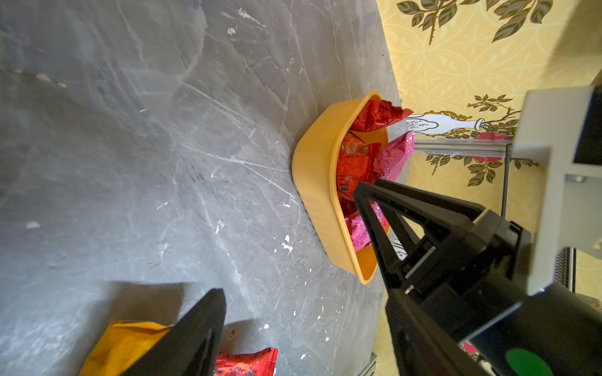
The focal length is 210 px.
lens-to-box at (312, 169) distance ... 21 cm
which nearer the spot at pixel (343, 24) vs the spot at pixel (277, 22) ... The spot at pixel (277, 22)
camera-to-spot at pixel (377, 287) distance ... 63 cm
the spot at pixel (133, 187) depth estimate ... 13 cm
the spot at pixel (409, 280) vs the spot at pixel (355, 61) closest ... The spot at pixel (409, 280)
